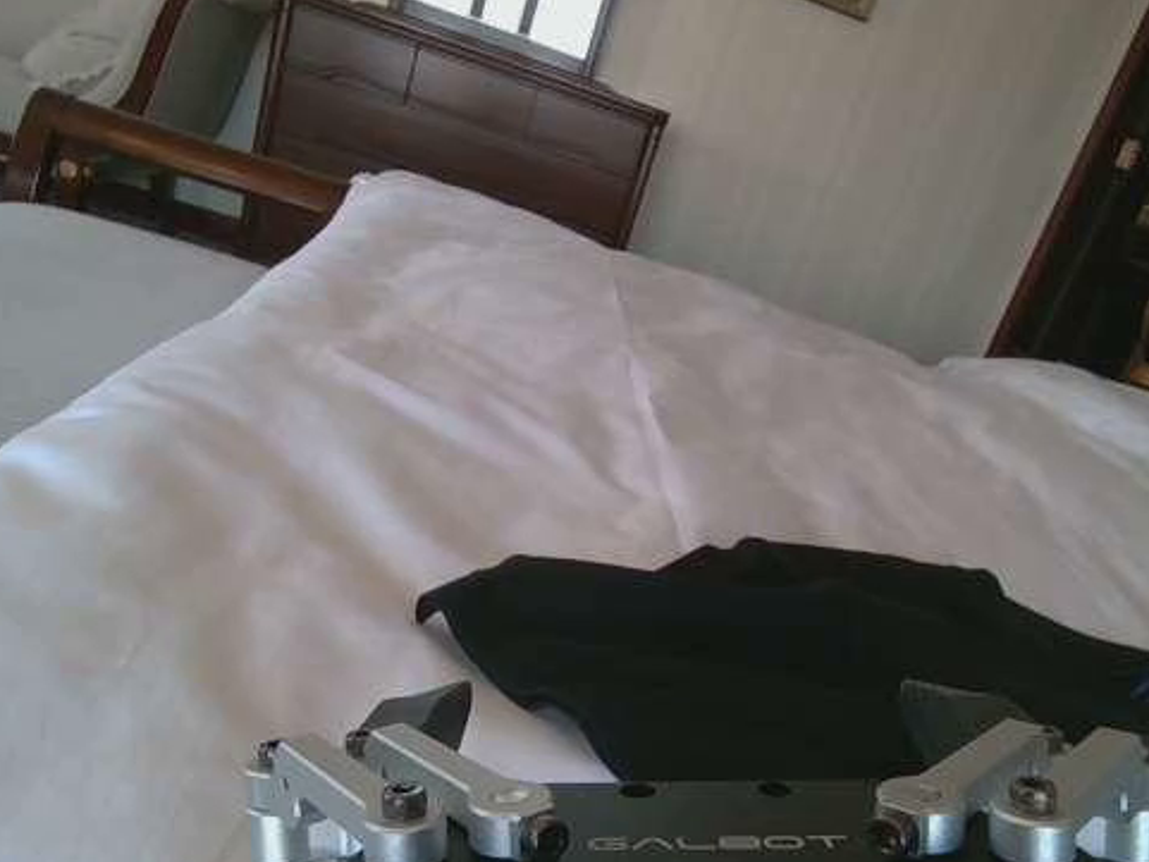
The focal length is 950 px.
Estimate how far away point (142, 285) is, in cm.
111.9
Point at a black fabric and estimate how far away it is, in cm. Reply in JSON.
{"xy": [746, 662], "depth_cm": 35.4}
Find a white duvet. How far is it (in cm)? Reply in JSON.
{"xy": [180, 574], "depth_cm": 30.8}
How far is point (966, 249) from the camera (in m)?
3.548
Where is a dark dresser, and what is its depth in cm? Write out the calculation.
Position in the image: (371, 89)
Endpoints: (271, 66), (646, 179)
Size in the image = √((646 - 271)² + (179 - 66)²) = 392 px
Physical size ≈ 111.6 cm
Depth = focal length × physical size / size in the image = 950 × 111.6 / 392 = 270.5 cm
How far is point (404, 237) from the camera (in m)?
1.004
